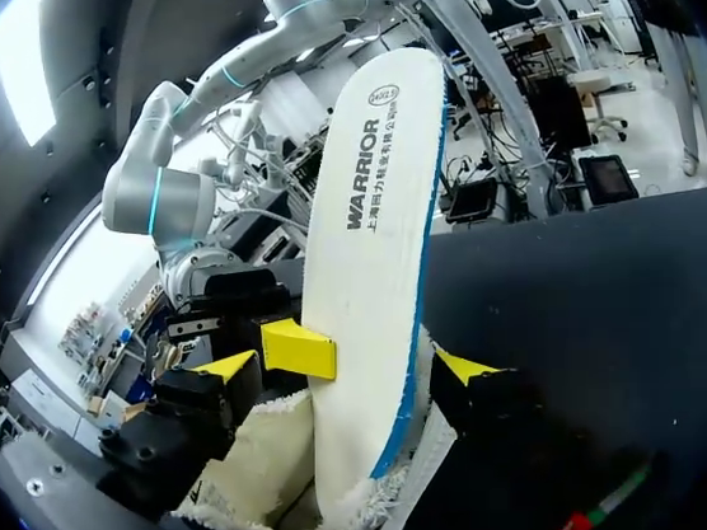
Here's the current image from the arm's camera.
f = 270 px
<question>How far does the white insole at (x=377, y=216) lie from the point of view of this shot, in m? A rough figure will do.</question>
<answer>0.10 meters.</answer>
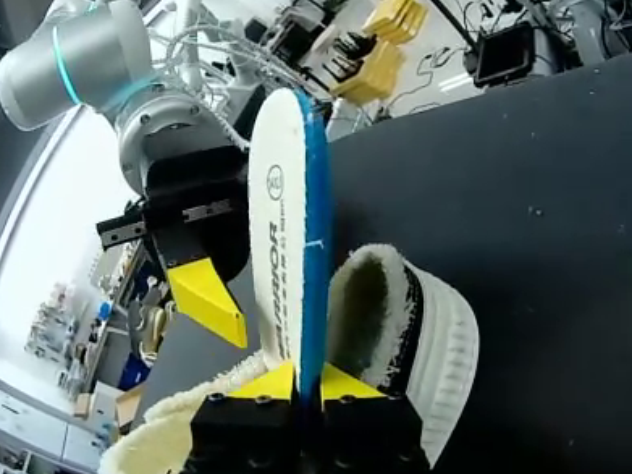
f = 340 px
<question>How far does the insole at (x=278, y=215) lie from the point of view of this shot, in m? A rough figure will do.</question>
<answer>0.11 meters.</answer>
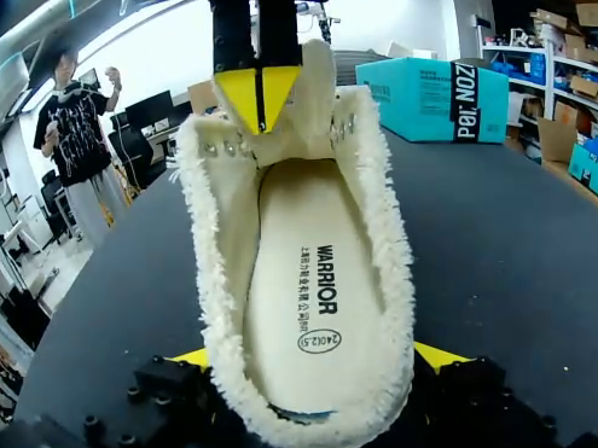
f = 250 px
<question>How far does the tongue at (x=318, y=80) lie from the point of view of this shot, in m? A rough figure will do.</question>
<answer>0.13 meters.</answer>
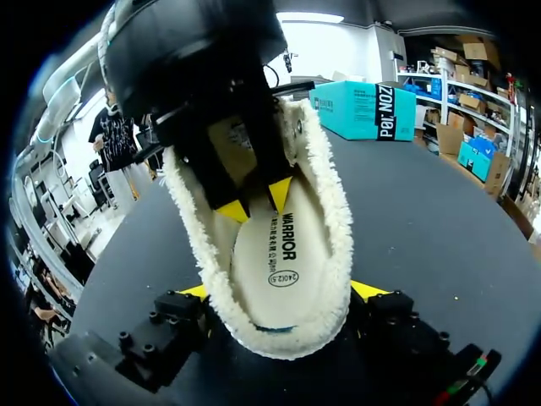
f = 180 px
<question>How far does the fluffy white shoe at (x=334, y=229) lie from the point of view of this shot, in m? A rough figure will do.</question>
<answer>0.08 meters.</answer>
